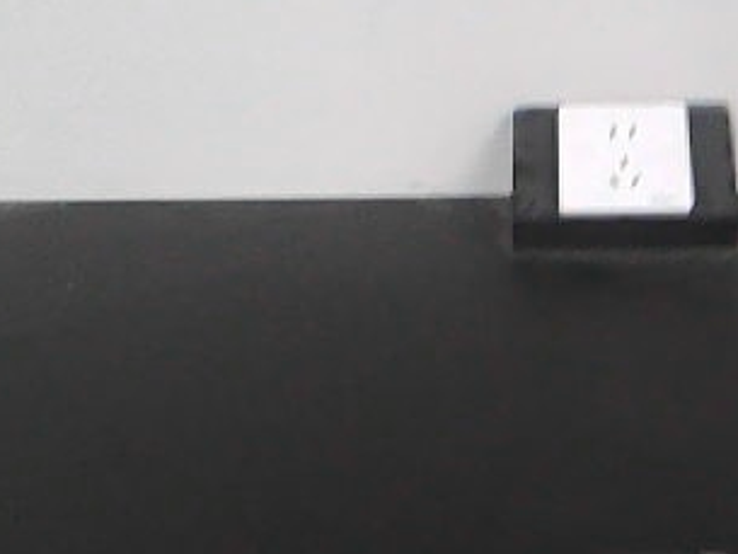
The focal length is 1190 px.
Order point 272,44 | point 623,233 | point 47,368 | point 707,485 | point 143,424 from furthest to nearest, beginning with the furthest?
point 272,44 → point 623,233 → point 47,368 → point 143,424 → point 707,485

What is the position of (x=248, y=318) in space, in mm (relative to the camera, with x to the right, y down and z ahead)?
(-72, 25, 730)

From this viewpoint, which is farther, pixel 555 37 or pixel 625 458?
pixel 555 37

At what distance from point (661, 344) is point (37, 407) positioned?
0.343 meters

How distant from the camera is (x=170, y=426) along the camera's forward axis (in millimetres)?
638

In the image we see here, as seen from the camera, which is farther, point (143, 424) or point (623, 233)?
point (623, 233)

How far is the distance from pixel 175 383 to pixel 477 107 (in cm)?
29.2

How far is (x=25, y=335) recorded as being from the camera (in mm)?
735

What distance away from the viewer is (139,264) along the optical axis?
800mm

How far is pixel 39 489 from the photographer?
23.72 inches

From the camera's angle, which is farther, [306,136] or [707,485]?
[306,136]

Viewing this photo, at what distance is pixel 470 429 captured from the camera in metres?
0.611

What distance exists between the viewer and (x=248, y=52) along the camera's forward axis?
0.825m

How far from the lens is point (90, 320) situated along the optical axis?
0.743 metres

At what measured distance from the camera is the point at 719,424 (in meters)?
0.594

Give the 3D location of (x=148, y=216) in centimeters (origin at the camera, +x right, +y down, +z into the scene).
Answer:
(-15.3, -4.2, 86.4)

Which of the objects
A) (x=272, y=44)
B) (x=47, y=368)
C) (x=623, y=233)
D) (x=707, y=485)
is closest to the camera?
(x=707, y=485)

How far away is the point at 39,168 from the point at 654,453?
0.512 metres

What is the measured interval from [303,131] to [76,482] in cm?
33.2

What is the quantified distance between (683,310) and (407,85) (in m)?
0.252

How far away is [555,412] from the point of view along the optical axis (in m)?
0.616

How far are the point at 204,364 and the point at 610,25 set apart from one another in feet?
1.124

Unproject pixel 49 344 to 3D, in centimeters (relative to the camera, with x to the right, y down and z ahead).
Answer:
(-18.5, 4.0, 72.1)
